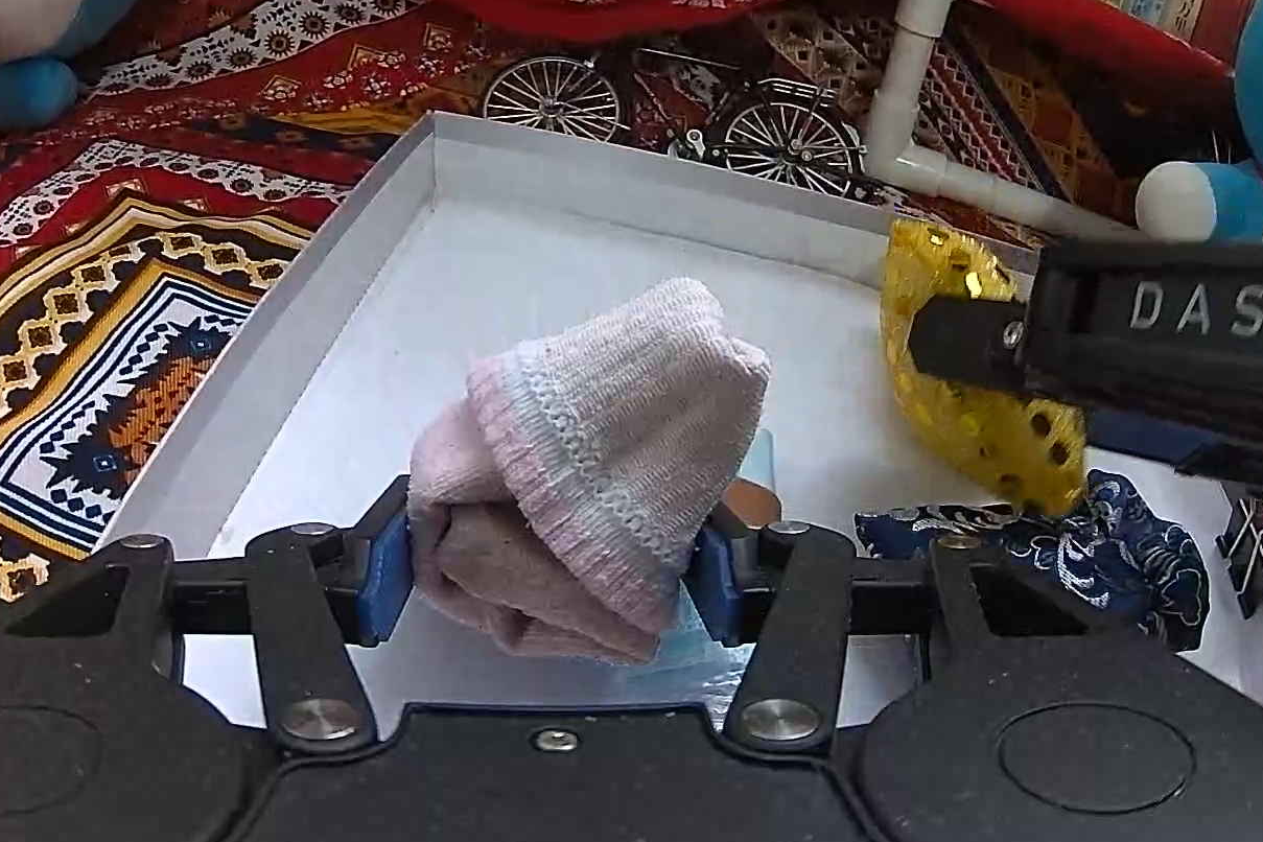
The Euclidean distance from the white tray at (x=310, y=357) to the pink sock at (x=602, y=450) measures 12 cm.
Along the camera's viewing axis, the white tray is 21 cm out.
A grasp on the pink sock requires a jaw opening of about 5 cm.
The pink sock is at a depth of 12 cm.
